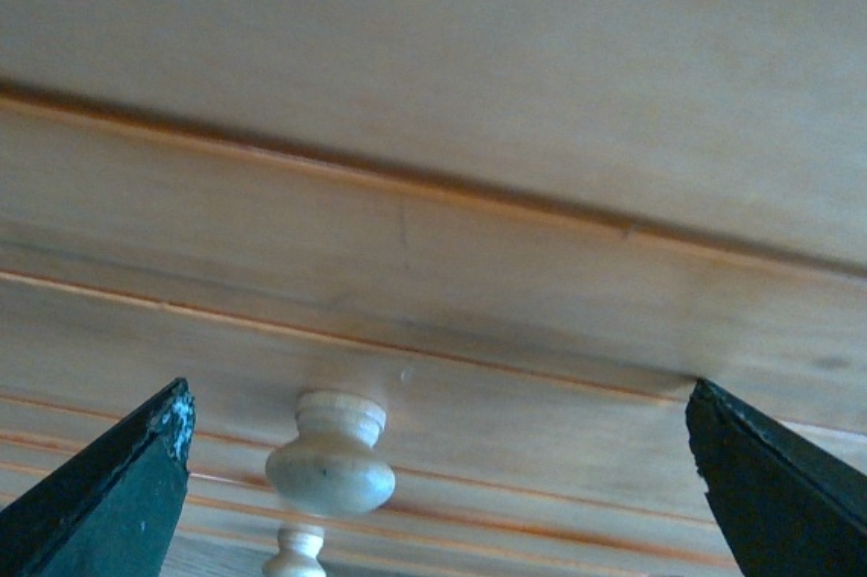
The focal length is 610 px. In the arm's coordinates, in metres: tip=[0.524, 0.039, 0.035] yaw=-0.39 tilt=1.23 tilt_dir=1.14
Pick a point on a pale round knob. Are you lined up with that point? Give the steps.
Pale round knob: at (330, 453)
Spot straight below the gripper: (429, 390)
Gap right in the picture ≈ -0.015 m
Gap up in the picture ≈ -0.006 m
Picture right, in the arm's axes = (cos(yaw), sin(yaw)) = (cos(-0.39), sin(-0.39)) = (0.925, -0.380)
Picture up, in the arm's axes = (-sin(yaw), cos(yaw)) = (0.380, 0.925)
Move = gap right * picture right + gap up * picture up = -0.015 * (0.925, -0.380) + (-0.006) * (0.380, 0.925) = (-0.016, 0.000) m
New position = tip + move = (0.524, 0.039) + (-0.016, 0.000) = (0.508, 0.039) m
Distance to move = sqrt((-0.016)^2 + 0.000^2) = 0.016 m
Lined up (within 0.02 m)? 0.016 < 0.02, so yes
